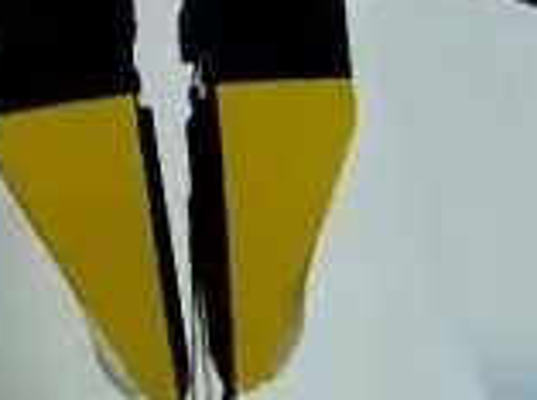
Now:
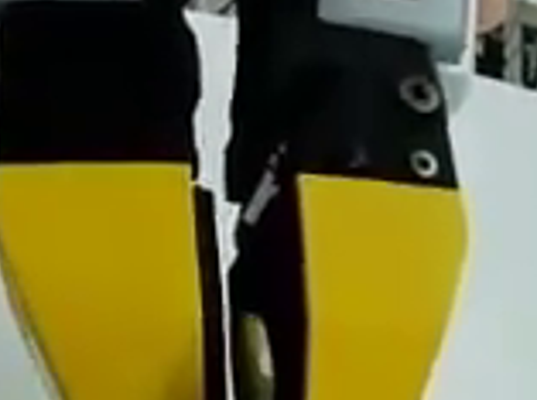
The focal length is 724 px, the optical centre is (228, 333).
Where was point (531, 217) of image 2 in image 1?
[437, 98]
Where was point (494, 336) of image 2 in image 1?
[391, 210]
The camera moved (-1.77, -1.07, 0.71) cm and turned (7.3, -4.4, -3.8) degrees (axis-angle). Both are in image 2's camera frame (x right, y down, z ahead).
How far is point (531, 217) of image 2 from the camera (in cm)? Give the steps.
Same point in image 1: (437, 98)
Lens distortion: too large to triangulate
Estimated depth ≈ 41.8 cm
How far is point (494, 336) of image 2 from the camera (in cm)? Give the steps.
Same point in image 1: (391, 210)
Lens distortion: too large to triangulate
Estimated depth ≈ 29.5 cm
